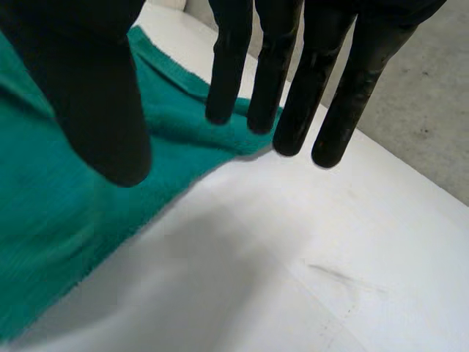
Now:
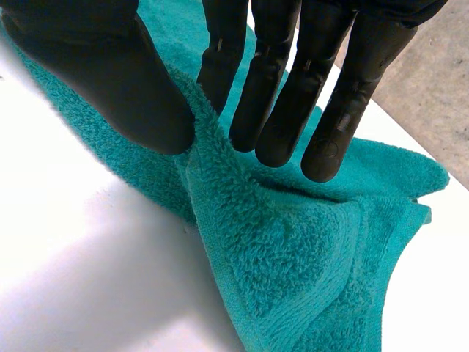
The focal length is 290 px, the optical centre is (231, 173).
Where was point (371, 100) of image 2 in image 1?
hidden
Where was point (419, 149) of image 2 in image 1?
[385, 153]
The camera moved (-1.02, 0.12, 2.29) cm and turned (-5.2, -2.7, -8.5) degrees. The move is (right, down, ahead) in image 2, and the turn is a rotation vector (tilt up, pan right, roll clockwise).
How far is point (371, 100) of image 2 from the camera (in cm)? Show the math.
In image 1: hidden, so can't triangulate
Estimated depth ≈ 64.7 cm
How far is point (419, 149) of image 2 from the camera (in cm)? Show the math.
In image 1: (385, 153)
Lens distortion: small
Without the rotation = (385, 153) rotated by (5.2, 2.7, 8.5) degrees = (407, 150)
Parallax in x = 407 - 419 = -12 px
Pixels from centre = 407 - 231 = 176 px
Depth = (focal length × move right - pixels from centre × move ahead) / parallax = (290 × (-1.02) - 176 × 2.29) / (-12) = (-295.8 - 403.04) / (-12) = -698.84 / (-12) = 58.2 cm
